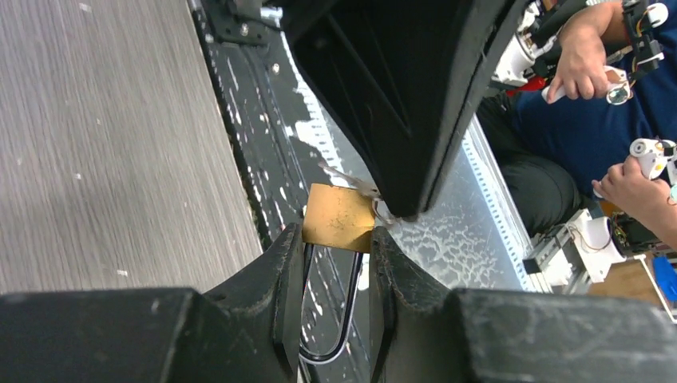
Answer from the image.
- How much distance separates the camera from the surface at (203, 33)? [centimeters]
- about 37.1 cm
- How much distance separates the camera from the surface at (337, 304)? [centimeters]
- about 35.9 cm
- How much distance separates the camera from the surface at (382, 325)? [centimeters]
- about 8.9 cm
- How much distance separates the camera from the surface at (192, 49)? [centimeters]
- about 35.5 cm
- How much distance separates the camera from the surface at (229, 135)? [centimeters]
- about 35.5 cm
- How much distance separates the camera from the surface at (206, 95)? [centimeters]
- about 34.6 cm
- Give me the range from the camera to the surface at (25, 184). [centimeters]
- about 23.2 cm
- what is distance between the surface at (337, 304) and the surface at (206, 95)
[centimeters]
- about 25.2 cm
